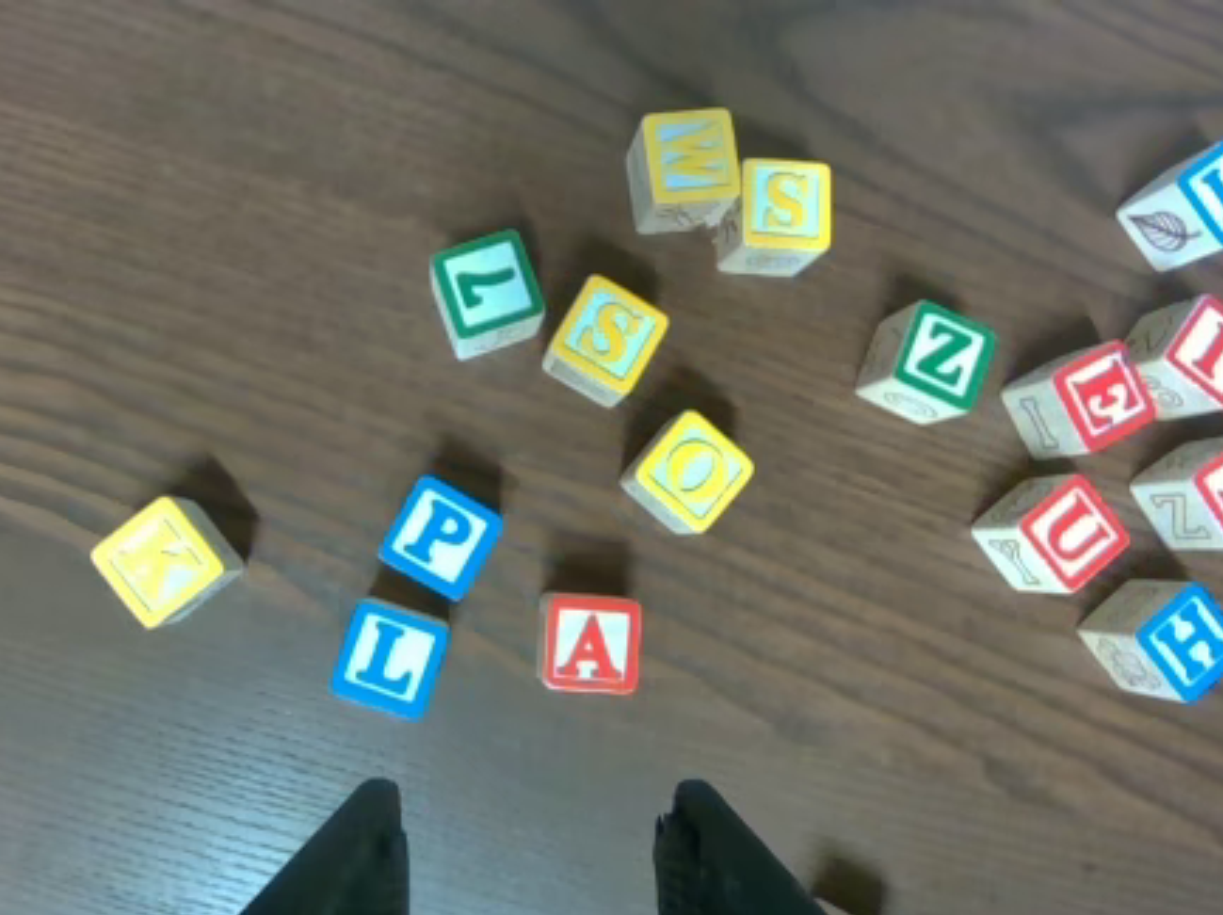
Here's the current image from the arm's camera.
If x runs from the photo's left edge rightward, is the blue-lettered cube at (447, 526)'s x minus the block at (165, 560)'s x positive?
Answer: yes
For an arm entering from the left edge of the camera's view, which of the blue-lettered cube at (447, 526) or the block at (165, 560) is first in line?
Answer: the block
